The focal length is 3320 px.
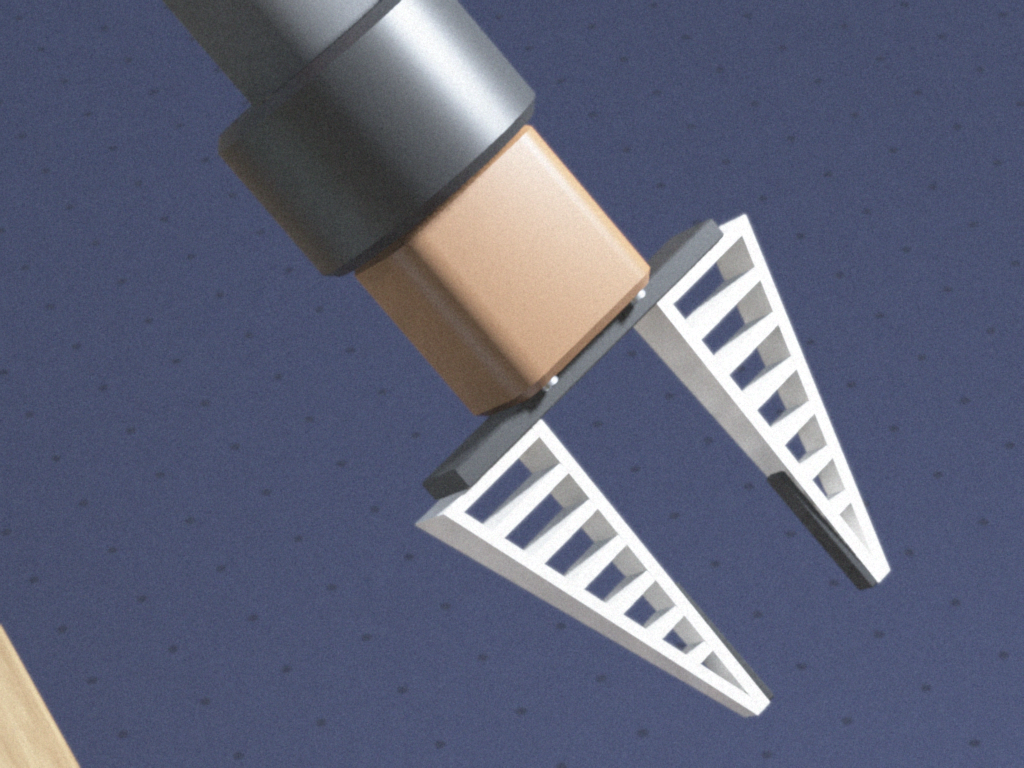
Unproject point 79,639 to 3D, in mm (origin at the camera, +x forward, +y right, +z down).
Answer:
(1988, -259, 153)

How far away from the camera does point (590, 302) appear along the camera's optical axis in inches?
32.17

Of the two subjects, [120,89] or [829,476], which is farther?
[120,89]

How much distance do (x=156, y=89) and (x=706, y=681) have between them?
1677mm

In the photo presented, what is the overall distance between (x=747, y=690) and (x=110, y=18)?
5.823ft

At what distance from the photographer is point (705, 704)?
6.224 feet

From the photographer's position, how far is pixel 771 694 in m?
0.83

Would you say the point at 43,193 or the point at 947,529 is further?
the point at 43,193

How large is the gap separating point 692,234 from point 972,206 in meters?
1.43

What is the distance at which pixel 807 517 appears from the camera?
851 millimetres

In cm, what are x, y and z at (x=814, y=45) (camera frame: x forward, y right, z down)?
(241.5, 22.0, -24.6)

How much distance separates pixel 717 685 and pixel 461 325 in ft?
0.37

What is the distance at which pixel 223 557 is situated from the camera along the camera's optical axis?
80.09 inches

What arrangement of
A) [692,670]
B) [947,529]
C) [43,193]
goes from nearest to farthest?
[692,670] → [947,529] → [43,193]

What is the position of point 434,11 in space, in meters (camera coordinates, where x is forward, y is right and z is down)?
(0.800, -0.019, -0.090)

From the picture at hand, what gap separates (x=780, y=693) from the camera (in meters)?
1.90

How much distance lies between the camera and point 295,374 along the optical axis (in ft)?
7.12

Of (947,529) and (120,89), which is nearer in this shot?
(947,529)

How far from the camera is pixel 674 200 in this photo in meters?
2.28

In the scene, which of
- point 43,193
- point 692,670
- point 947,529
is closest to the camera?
point 692,670

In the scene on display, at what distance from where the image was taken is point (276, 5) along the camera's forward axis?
79.6 centimetres

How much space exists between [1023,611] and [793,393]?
110.6cm

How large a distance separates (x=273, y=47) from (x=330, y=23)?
15 mm
